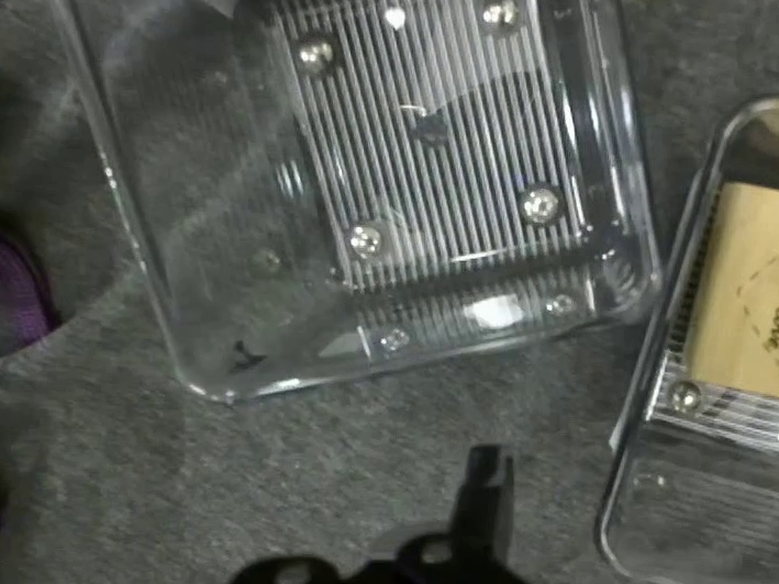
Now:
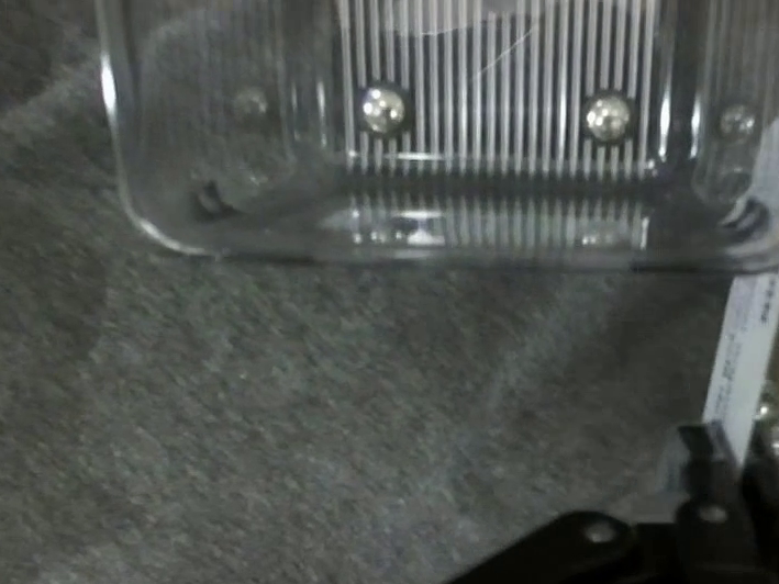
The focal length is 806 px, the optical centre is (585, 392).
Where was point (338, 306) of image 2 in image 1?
[359, 398]
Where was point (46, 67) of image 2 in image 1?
[112, 263]
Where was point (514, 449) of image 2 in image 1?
[522, 487]
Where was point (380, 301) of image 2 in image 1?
[390, 388]
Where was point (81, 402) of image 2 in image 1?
[181, 508]
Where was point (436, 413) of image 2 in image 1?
[453, 469]
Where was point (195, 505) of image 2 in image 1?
hidden
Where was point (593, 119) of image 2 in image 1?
[530, 207]
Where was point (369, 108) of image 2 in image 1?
[356, 241]
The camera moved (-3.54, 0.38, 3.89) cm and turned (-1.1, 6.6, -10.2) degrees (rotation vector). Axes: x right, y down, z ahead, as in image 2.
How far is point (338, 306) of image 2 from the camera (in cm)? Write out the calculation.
Match in image 1: (359, 398)
Lens distortion: small
With the camera's turn undone = (359, 398) rotated by (1.1, -6.6, 10.2) degrees = (259, 332)
Parallax in x = 259 - 338 = -79 px
Pixels from centre = 259 - 585 = -326 px
Depth = (focal length * move right - pixels from centre * move ahead) / parallax = (806 * (-3.54) - (-326) * 3.89) / (-79) = (-2853.24 - (-1268.14)) / (-79) = -1585.1 / (-79) = 20.1 cm
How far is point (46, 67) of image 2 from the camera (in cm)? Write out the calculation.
Match in image 1: (112, 263)
Lens distortion: small
With the camera's turn undone = (112, 263) rotated by (1.1, -6.6, 10.2) degrees = (11, 139)
Parallax in y = 139 - 67 = 72 px
Pixels from centre = 139 - 392 = -253 px
Depth = (focal length * move down - pixels from centre * move ahead) / parallax = (806 * 0.38 - (-253) * 3.89) / 72 = (306.28 - (-984.17)) / 72 = 1290.45 / 72 = 17.9 cm
